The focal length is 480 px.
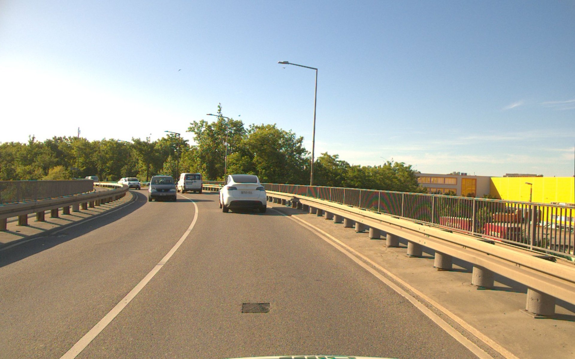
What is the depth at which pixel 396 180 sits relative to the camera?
247 feet

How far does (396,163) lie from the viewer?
70697 mm

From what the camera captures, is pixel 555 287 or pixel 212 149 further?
pixel 212 149

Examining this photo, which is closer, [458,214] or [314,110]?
[458,214]

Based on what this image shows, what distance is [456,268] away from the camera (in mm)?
7706

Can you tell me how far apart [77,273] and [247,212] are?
1341 centimetres

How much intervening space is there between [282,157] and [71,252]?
5069cm

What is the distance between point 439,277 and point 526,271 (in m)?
2.10

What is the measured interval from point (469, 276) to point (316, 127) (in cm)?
2551

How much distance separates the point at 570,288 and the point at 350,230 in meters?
8.97

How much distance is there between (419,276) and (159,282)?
3.85 meters

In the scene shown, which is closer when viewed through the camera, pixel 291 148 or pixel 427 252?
pixel 427 252

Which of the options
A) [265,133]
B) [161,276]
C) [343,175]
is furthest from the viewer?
[343,175]

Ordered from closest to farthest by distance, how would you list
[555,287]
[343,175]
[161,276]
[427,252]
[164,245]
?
[555,287]
[161,276]
[427,252]
[164,245]
[343,175]

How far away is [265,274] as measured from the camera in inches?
299

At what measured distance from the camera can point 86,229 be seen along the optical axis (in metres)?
14.2

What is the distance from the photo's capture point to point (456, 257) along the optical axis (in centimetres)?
773

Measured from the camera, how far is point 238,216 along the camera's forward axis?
61.1 ft

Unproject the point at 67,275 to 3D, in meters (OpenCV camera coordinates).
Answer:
(-3.53, 1.49, 7.60)

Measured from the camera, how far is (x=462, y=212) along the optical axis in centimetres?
1310

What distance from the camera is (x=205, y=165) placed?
6552 centimetres

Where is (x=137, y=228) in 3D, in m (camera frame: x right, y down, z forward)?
(-4.54, 1.47, 14.25)

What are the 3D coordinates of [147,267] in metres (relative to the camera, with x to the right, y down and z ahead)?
(-2.44, 1.46, 8.15)
